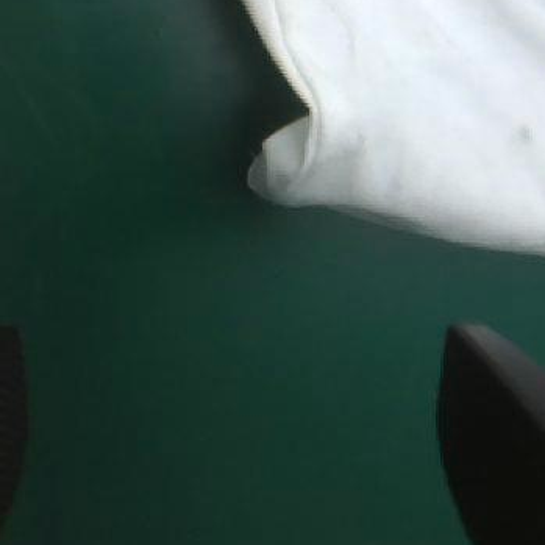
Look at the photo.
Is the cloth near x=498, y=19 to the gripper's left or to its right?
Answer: right
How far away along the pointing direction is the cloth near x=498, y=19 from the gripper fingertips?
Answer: 98 millimetres
